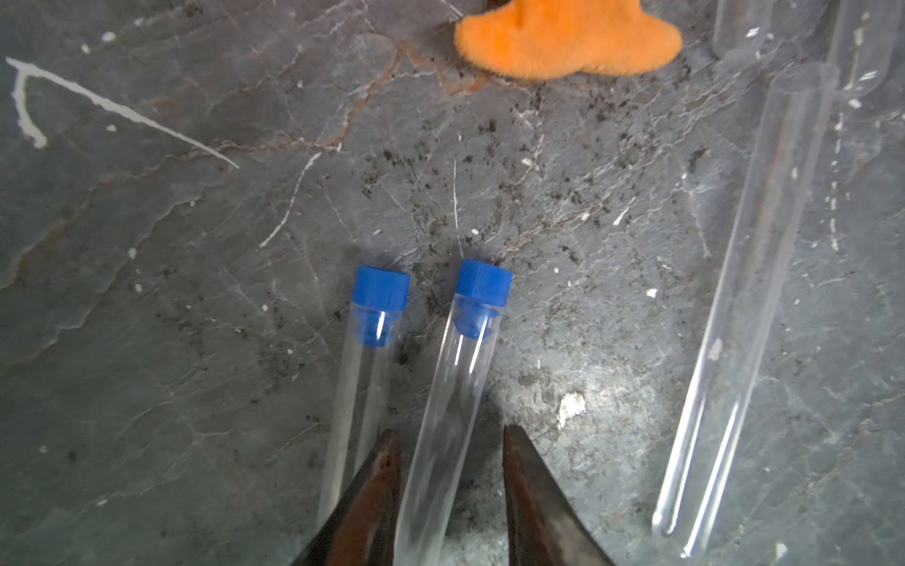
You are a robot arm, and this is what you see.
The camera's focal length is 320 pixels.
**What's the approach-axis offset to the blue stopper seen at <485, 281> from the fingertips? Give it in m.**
about 0.020 meters

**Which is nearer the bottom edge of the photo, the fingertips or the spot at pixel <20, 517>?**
the spot at pixel <20, 517>

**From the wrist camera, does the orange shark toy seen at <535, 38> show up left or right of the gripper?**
right

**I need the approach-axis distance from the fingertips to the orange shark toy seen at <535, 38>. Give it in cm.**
about 4.0 centimeters

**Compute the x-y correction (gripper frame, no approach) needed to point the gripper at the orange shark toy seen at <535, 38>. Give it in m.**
right: 0.022 meters / up: 0.101 meters

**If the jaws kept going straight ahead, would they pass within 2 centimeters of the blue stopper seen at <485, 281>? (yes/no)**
no

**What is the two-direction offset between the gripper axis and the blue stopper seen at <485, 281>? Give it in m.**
right: 0.010 meters / up: 0.043 meters

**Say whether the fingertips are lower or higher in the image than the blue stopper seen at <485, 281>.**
lower

